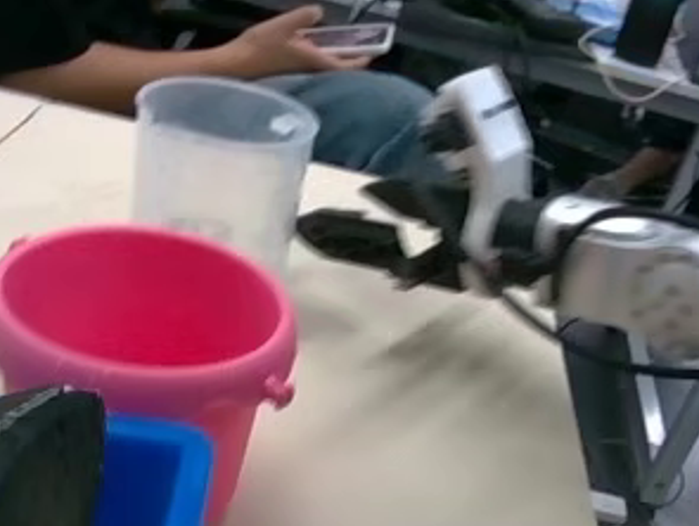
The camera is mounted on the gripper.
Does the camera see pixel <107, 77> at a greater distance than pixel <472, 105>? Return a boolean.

true

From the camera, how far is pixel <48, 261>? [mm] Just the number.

359

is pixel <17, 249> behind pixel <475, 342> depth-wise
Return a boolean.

false

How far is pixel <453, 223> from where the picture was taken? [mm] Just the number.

518

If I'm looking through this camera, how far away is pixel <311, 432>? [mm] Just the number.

431

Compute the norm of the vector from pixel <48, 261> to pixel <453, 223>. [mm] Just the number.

235

